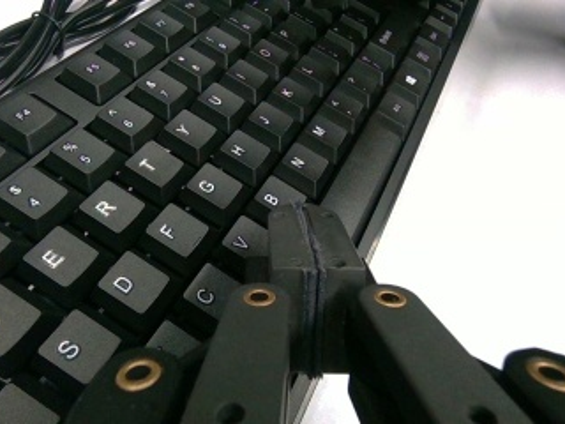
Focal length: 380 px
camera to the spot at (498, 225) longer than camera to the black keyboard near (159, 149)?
Yes.
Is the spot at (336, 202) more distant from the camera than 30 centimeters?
No.
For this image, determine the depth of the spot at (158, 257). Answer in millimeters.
107 millimeters.
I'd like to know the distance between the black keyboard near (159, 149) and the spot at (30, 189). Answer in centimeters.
3.8 centimeters.
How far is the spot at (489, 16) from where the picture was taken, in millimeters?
269 millimeters.
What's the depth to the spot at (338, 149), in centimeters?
14.5 centimeters.
